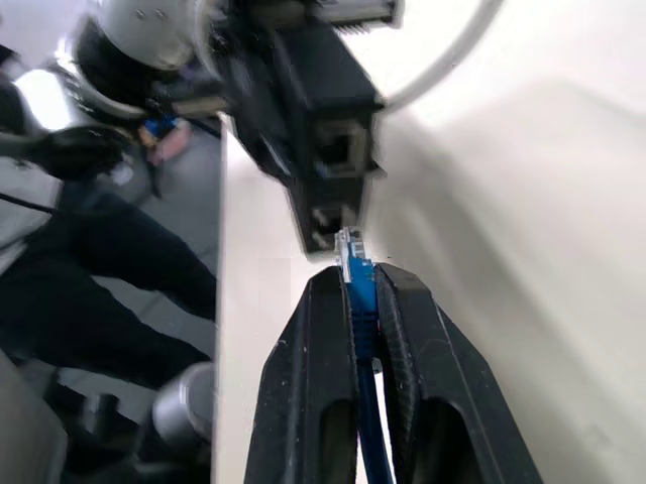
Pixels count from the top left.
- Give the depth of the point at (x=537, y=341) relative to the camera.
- 16 centimetres
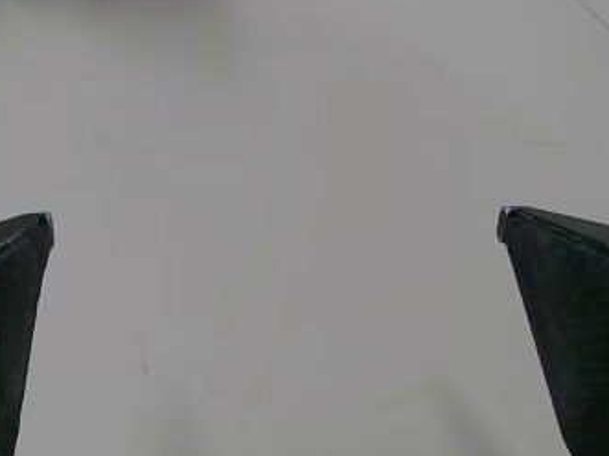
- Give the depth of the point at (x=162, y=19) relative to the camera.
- 29 centimetres
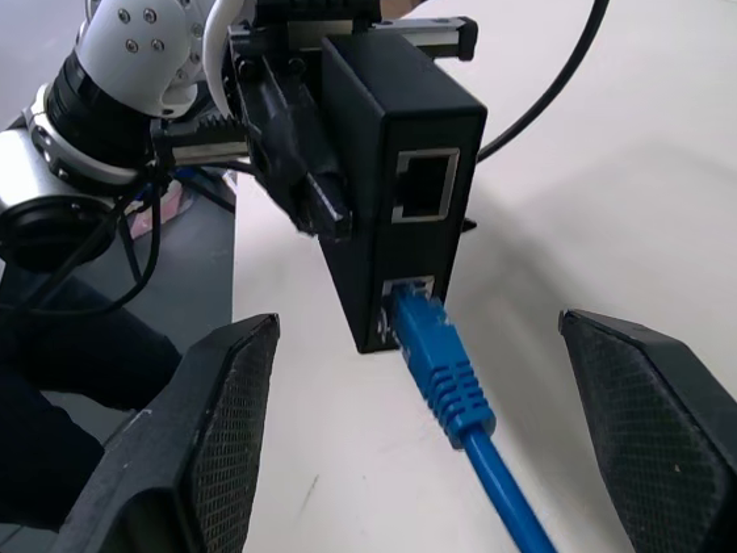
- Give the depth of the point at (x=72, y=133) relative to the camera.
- 24 centimetres
